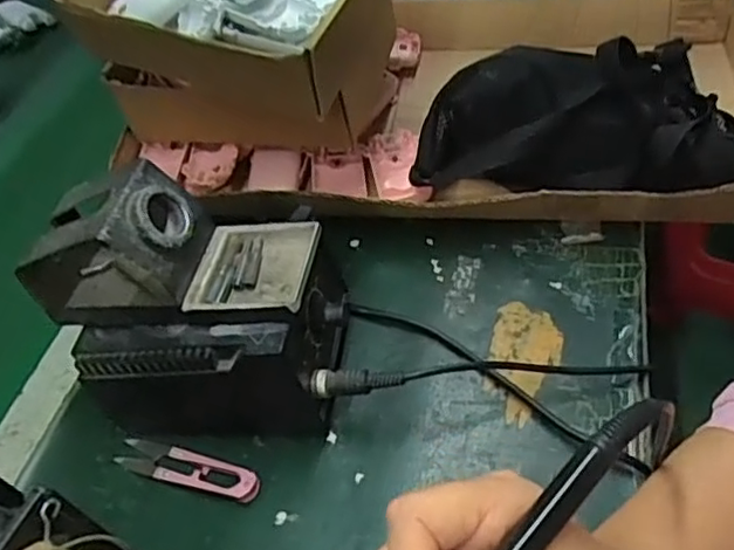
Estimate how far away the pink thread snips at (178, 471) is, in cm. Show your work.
Endpoints: (116, 456), (258, 495)
True size ~ 9.4 cm
Size in the image = sqrt((258 - 116)**2 + (495 - 456)**2) = 147 px
Focal length ~ 710 px
Depth = focal length * true size / size in the image = 710 * 9.4 / 147 = 45.4 cm
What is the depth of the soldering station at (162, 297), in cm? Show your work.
Endpoints: (17, 280), (343, 280)
True size ~ 20.5 cm
Size in the image = 343 - 17 = 326 px
Depth = focal length * true size / size in the image = 710 * 20.5 / 326 = 44.6 cm
